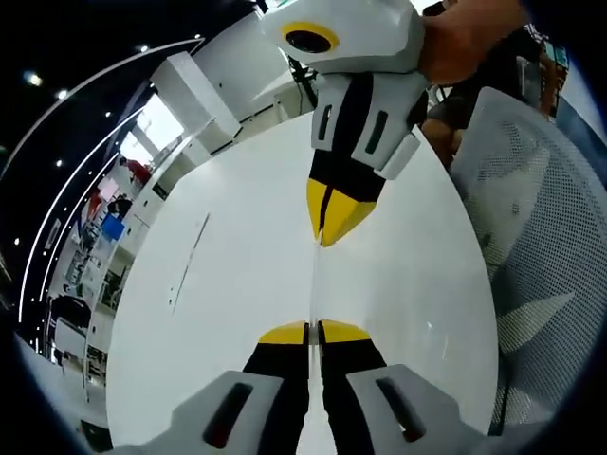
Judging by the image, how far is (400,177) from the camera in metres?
0.309

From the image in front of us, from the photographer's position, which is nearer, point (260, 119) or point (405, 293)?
point (405, 293)

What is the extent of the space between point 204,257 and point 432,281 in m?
0.447

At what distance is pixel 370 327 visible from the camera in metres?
0.200

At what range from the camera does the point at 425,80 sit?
0.068 m

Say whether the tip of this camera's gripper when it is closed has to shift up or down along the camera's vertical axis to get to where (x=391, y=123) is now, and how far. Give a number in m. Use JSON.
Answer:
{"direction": "up", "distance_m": 0.107}

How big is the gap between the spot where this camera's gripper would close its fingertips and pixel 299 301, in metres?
0.145

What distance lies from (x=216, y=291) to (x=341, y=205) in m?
0.314

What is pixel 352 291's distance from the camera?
9.36 inches

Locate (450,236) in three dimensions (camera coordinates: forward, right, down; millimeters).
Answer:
(214, 190, 12)

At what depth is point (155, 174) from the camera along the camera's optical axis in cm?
257.6

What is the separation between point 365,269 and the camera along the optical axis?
247mm

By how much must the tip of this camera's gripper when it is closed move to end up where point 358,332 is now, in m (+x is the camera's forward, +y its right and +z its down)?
(-0.035, 0.028, 0.003)

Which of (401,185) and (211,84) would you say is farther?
(211,84)

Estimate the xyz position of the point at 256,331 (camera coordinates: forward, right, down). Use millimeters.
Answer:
(256, -75, 152)

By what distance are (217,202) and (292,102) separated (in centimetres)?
210.5

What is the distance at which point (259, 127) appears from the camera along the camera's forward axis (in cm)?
332.2

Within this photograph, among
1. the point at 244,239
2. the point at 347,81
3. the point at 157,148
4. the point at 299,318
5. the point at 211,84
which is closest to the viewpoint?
the point at 347,81

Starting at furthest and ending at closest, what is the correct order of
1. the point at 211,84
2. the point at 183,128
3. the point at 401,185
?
the point at 183,128
the point at 211,84
the point at 401,185

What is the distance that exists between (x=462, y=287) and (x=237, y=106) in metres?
5.079

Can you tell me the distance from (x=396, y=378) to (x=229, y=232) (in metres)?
0.431

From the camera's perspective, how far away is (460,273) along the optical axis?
183 millimetres

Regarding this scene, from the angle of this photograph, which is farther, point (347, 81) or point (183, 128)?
point (183, 128)

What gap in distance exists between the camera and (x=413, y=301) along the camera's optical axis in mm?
195

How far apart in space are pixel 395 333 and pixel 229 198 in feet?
1.659

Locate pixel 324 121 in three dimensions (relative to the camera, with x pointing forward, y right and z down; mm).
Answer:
(130, 12, -77)

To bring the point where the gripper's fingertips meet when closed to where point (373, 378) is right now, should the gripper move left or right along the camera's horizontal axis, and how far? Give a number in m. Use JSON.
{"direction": "right", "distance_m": 0.025}
